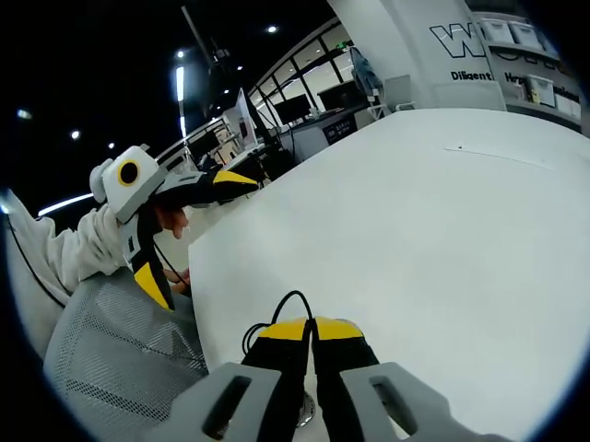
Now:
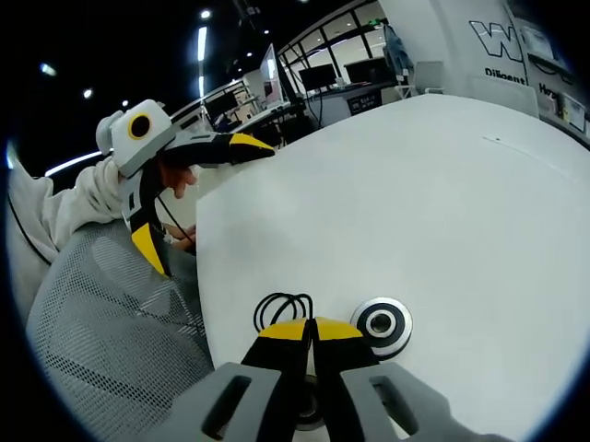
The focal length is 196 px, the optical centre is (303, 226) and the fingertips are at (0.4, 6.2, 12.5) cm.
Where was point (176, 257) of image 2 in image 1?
[176, 298]
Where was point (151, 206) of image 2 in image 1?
[150, 247]
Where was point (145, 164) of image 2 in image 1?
[139, 208]
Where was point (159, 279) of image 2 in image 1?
[160, 322]
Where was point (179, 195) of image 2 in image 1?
[177, 236]
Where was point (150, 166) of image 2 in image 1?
[145, 210]
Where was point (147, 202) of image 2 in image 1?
[145, 243]
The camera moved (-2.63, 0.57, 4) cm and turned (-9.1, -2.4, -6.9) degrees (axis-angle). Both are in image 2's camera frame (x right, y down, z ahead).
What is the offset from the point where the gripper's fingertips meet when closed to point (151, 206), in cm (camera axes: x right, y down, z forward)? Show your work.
Same point in image 1: (150, 247)
Lens distortion: too large to triangulate
Estimated depth ≈ 15.0 cm
Right of the camera ≈ -15.1 cm
Down from the camera ≈ -2.0 cm
From the fingertips = (right, down, depth) − fingertips = (-15.1, -2.0, 15.0) − (0.4, 6.2, 12.5) = (-15.5, -8.2, 2.5) cm
Between the fingers? no
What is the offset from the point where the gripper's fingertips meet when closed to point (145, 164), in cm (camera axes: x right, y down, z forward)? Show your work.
Same point in image 1: (139, 208)
Lens distortion: too large to triangulate
Estimated depth ≈ 15.3 cm
Right of the camera ≈ -17.4 cm
Down from the camera ≈ -6.8 cm
From the fingertips = (right, down, depth) − fingertips = (-17.4, -6.8, 15.3) − (0.4, 6.2, 12.5) = (-17.8, -13.0, 2.8) cm
Between the fingers? no
